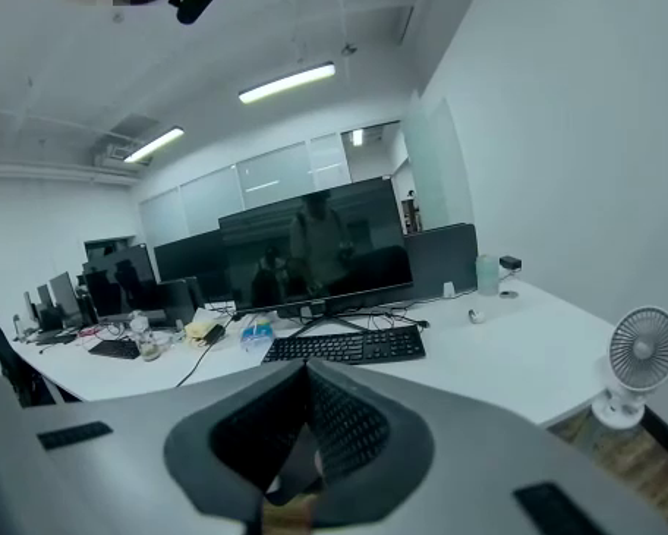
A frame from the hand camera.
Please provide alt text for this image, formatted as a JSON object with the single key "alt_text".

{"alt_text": "Wide-angle view from a gripper facing a white office desk with computer monitors, keyboards and a small white fan."}

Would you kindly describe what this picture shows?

The picture shows an office with a long white desk bearing several dark monitors, keyboards and assorted small items, with a white fan at the right and part of a gripper in the foreground.

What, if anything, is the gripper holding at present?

The gripper does not appear to be holding anything.

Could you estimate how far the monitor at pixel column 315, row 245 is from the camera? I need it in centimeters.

69.6 centimetres

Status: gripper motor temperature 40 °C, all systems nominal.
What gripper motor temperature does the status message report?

The status message reports a gripper motor temperature of 40 °C.

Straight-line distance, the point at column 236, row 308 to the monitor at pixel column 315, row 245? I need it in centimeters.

36.7 centimetres

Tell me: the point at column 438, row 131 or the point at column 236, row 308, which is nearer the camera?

The point at column 236, row 308

